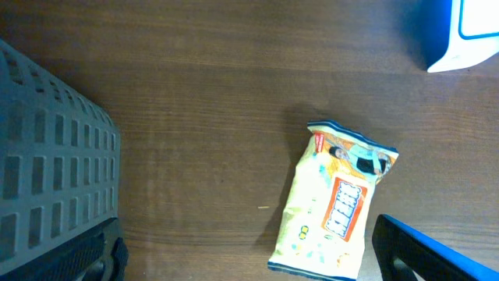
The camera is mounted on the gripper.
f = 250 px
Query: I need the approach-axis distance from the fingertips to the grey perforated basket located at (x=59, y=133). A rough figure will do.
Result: The grey perforated basket located at (x=59, y=133): 11 centimeters.
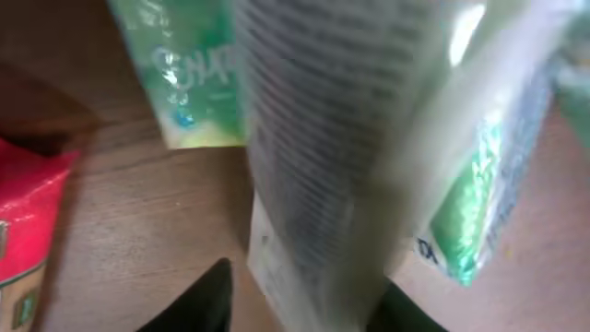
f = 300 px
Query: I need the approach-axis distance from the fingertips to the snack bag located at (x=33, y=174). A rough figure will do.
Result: The snack bag located at (x=33, y=174): 4 centimeters.
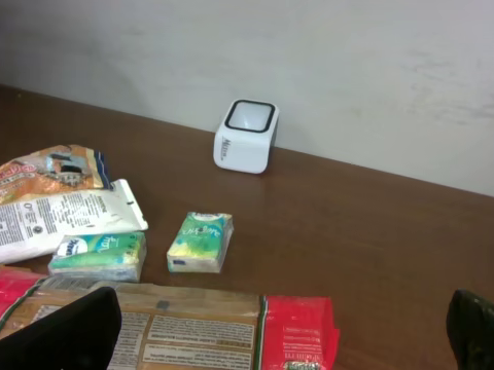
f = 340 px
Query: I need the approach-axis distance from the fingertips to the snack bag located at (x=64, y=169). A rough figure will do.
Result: The snack bag located at (x=64, y=169): 27 centimeters.
